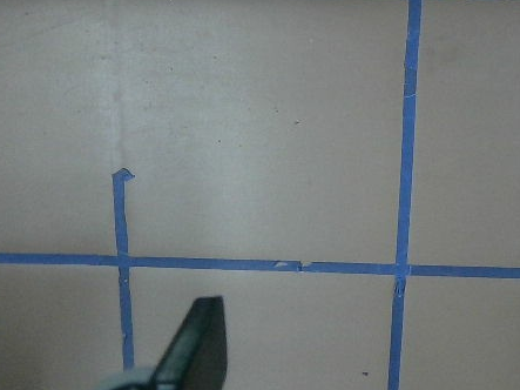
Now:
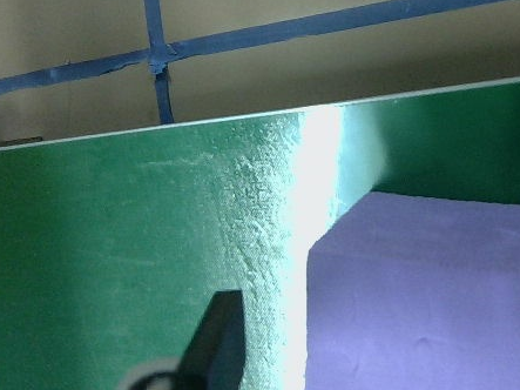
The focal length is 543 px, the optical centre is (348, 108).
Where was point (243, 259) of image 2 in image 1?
out of view
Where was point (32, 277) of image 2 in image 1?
out of view
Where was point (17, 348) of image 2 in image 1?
out of view
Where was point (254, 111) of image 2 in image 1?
out of view
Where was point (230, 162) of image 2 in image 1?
out of view
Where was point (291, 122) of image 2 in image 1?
out of view
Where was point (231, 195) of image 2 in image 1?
out of view
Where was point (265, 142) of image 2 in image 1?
out of view
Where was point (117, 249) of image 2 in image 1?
out of view
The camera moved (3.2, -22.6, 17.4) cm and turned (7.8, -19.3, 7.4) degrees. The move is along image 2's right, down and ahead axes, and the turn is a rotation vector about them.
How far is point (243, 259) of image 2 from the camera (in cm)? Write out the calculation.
In image 1: out of view, so can't triangulate
Estimated depth ≈ 21.7 cm
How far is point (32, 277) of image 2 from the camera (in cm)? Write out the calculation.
In image 1: out of view, so can't triangulate
Estimated depth ≈ 25.5 cm
